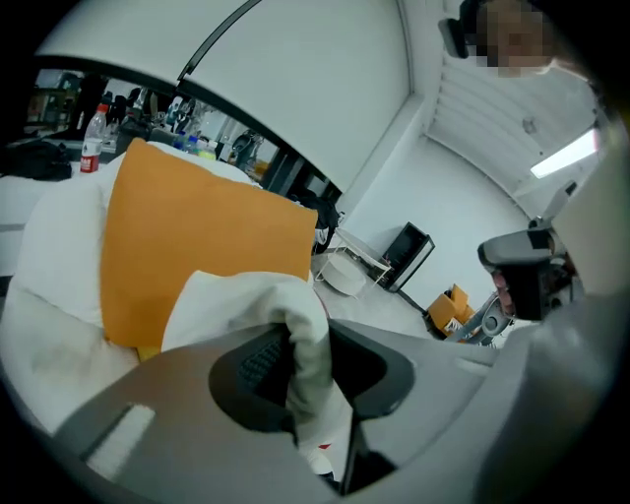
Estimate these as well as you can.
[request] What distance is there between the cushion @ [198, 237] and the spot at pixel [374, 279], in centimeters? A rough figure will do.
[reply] They're about 239 cm apart.
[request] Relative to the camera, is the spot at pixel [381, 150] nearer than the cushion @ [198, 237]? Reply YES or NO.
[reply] NO
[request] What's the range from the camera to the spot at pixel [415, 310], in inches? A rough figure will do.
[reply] Around 87 in.
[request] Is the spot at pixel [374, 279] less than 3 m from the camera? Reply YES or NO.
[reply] YES
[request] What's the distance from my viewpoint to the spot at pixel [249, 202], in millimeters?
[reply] Approximately 279 mm.
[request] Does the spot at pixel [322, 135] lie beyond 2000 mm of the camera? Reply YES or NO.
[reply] NO
